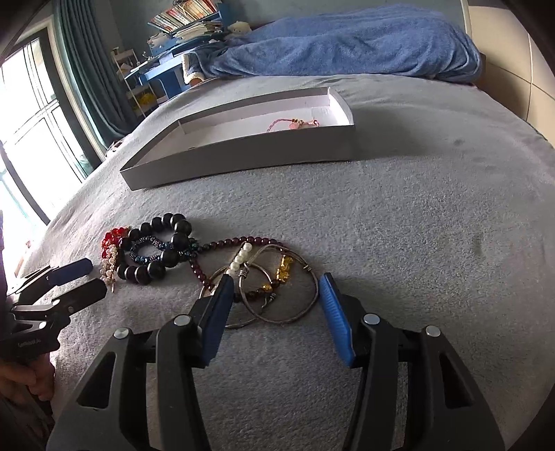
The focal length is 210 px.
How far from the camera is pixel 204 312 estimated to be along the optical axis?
0.268 ft

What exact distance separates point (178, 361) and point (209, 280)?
84mm

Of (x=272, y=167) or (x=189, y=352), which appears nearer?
(x=189, y=352)

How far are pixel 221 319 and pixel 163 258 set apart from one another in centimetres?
8.0

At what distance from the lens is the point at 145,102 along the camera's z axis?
162.5 cm

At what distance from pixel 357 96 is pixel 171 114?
0.558 meters

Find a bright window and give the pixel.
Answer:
[31, 138]

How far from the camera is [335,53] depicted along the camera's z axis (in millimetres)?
617

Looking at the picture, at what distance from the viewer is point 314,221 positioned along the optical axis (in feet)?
0.497

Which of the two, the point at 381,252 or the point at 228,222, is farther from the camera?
the point at 228,222

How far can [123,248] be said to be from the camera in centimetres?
17.1

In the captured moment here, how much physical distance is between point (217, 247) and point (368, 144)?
191mm

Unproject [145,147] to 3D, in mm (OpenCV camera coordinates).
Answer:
(-209, -130, 280)

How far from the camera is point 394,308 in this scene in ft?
0.319

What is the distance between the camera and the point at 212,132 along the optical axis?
0.334m

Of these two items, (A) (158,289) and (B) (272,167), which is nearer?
(A) (158,289)

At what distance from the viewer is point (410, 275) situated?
106 millimetres

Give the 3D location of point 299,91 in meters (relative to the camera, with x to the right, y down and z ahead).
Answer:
(0.041, -0.228, 0.303)
